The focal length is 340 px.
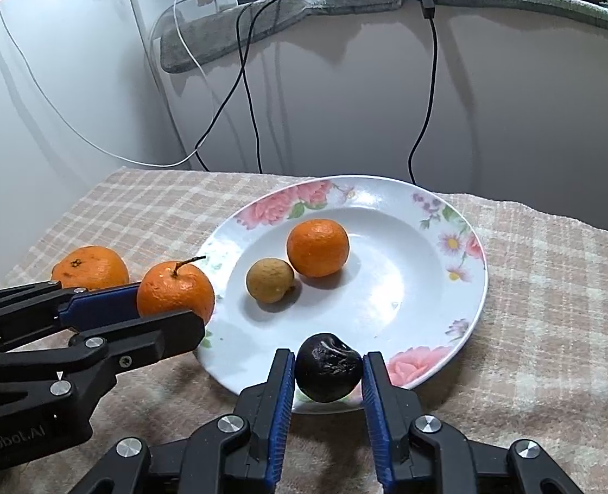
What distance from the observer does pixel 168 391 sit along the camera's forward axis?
0.592 feet

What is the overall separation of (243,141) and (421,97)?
1.030 feet

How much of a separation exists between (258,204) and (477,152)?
11.60 inches

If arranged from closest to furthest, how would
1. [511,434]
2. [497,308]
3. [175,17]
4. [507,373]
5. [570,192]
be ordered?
1. [511,434]
2. [507,373]
3. [497,308]
4. [570,192]
5. [175,17]

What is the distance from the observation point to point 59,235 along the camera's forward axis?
0.386 m

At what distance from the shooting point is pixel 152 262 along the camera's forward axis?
282 mm

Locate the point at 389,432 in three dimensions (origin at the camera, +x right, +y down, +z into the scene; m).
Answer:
(0.021, 0.046, 0.072)

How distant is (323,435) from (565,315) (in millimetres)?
164

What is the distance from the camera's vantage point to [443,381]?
0.150 meters

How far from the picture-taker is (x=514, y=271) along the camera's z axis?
19.3 centimetres

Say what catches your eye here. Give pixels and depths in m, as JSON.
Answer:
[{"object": "wrinkled black round fruit", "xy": [328, 374], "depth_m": 0.113}]

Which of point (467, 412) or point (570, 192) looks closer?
point (467, 412)

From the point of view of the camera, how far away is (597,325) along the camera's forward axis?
14.5 cm

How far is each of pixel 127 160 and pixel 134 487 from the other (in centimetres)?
60.7

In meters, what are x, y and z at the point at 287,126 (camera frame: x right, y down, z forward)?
(-0.026, -0.187, 0.496)

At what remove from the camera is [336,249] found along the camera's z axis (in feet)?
0.651

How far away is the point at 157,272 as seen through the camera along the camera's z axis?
0.143 m

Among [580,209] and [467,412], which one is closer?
[467,412]
